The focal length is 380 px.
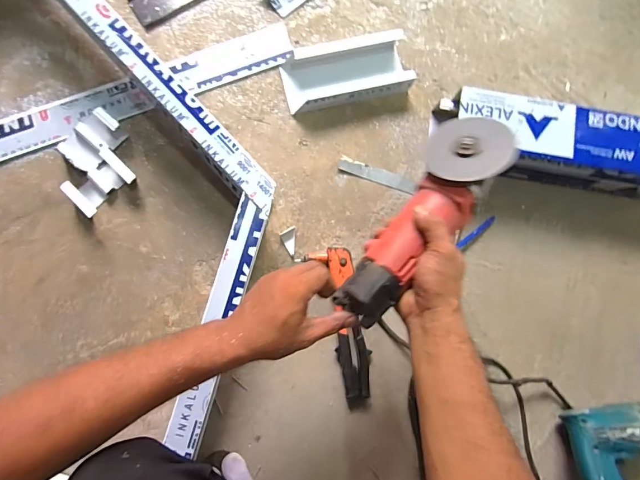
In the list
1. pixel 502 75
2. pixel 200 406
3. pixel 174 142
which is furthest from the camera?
pixel 502 75

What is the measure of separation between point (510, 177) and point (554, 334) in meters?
0.289

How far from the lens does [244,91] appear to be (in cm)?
70.9

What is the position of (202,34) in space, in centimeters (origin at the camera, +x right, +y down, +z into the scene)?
(-23.2, -40.2, 72.0)

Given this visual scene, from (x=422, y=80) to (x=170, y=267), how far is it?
591mm

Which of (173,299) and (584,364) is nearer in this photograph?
(173,299)

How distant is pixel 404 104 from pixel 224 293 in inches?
19.25

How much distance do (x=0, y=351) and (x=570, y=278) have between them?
1.006 metres

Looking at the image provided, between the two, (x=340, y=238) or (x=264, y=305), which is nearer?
(x=264, y=305)

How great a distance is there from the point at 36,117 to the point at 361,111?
599mm

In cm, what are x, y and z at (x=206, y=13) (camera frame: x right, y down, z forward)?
(-22.6, -44.6, 72.6)

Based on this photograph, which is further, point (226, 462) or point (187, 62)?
point (187, 62)

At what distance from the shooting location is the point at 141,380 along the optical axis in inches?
12.50

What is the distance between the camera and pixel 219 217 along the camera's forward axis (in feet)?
2.190

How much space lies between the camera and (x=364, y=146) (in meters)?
0.721

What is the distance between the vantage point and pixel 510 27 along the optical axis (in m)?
0.788

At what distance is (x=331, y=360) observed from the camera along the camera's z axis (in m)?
0.646

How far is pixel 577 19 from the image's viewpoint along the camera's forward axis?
0.808 m

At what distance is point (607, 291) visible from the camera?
73.1 cm

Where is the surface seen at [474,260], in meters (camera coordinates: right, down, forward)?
(0.280, 0.039, 0.716)

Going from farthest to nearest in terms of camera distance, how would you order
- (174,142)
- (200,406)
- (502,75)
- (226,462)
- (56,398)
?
(502,75)
(174,142)
(226,462)
(200,406)
(56,398)

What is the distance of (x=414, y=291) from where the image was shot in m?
0.415
